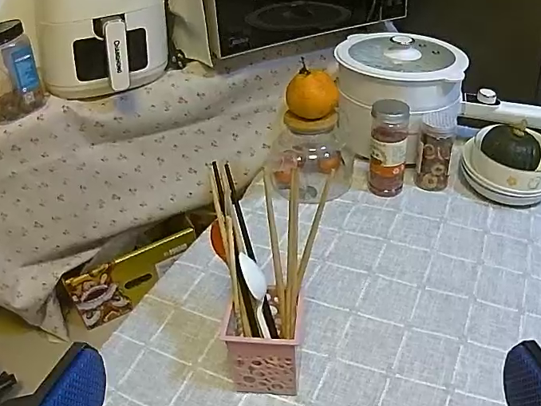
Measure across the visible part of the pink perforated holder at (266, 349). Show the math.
True size ≈ 7.3 cm
Edge pixels: (223, 341), (299, 347)
Size in pixels = √((299 − 223)² + (347 − 341)²) = 76 px
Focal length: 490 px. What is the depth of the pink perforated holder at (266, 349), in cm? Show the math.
Distance = focal length × true size ÷ size in pixels = 490 × 7.3 ÷ 76 = 47.1 cm
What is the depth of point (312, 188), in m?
0.81
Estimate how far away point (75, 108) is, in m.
0.76
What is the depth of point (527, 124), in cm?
81.1
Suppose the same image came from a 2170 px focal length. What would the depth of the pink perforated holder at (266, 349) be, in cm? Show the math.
Distance = focal length × true size ÷ size in pixels = 2170 × 7.3 ÷ 76 = 208.4 cm
